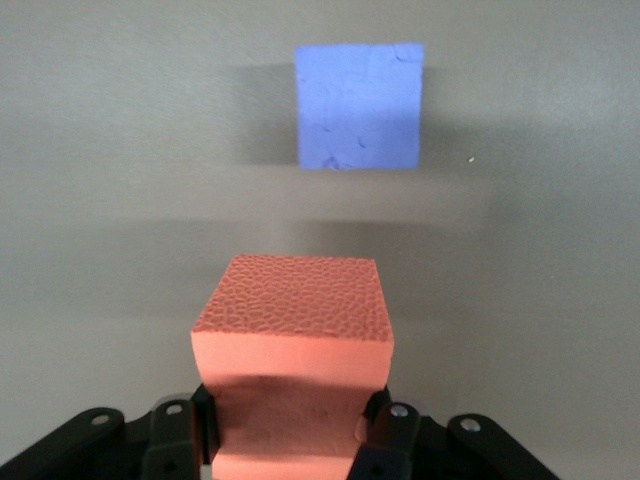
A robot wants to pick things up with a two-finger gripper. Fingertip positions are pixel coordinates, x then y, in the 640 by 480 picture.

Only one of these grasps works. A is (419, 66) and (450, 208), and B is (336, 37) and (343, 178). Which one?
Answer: B

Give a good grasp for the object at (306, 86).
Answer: [[279, 110], [427, 109]]

